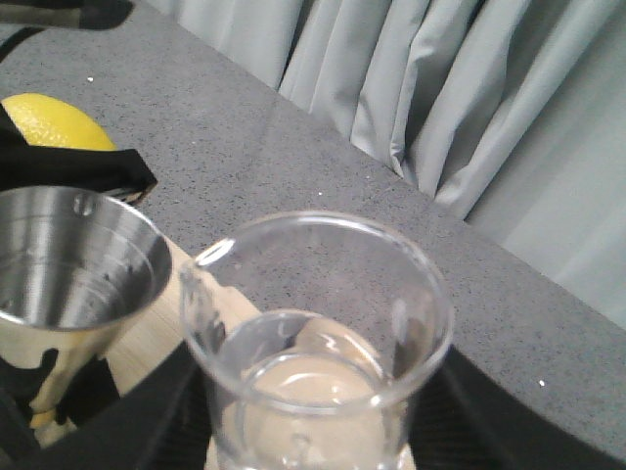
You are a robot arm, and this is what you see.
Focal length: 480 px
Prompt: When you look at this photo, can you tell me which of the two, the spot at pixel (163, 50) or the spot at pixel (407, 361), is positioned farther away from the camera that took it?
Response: the spot at pixel (163, 50)

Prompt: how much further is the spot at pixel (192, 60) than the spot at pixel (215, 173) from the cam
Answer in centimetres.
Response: 16.1 centimetres

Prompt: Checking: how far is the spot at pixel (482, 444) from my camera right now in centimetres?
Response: 6.9 centimetres

